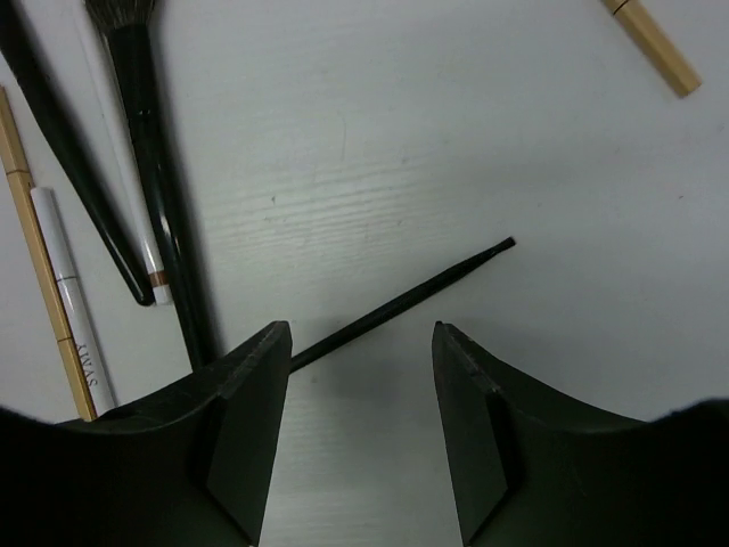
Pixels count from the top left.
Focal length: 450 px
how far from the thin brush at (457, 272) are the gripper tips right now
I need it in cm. about 4.7cm
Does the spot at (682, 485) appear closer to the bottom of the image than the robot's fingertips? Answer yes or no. yes
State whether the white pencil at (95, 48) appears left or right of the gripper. left
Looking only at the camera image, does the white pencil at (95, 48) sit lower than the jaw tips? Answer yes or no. no
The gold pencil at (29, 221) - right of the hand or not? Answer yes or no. no
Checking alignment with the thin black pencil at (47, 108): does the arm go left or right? left
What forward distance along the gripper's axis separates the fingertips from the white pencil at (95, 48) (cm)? about 10.7cm
